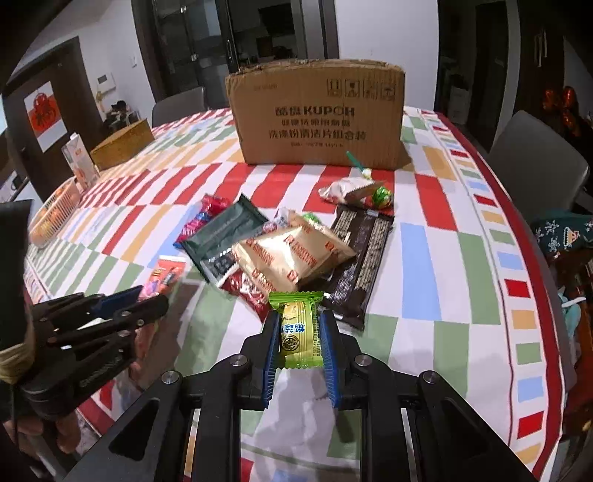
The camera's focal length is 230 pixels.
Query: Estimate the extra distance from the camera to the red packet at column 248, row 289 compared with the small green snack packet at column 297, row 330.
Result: 7.2cm
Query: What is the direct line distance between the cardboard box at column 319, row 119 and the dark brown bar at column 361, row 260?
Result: 19.5cm
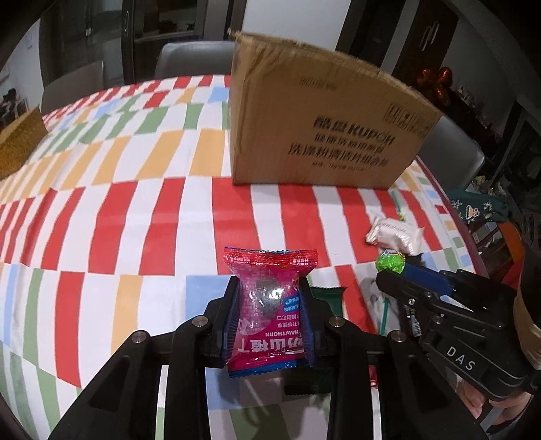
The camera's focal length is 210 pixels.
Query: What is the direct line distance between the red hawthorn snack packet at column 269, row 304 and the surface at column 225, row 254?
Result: 4.2cm
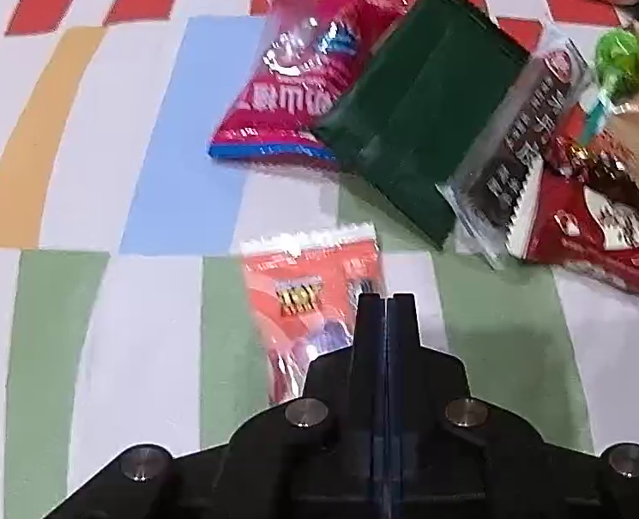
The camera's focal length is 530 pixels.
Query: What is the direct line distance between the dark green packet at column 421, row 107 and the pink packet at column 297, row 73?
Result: 4.2cm
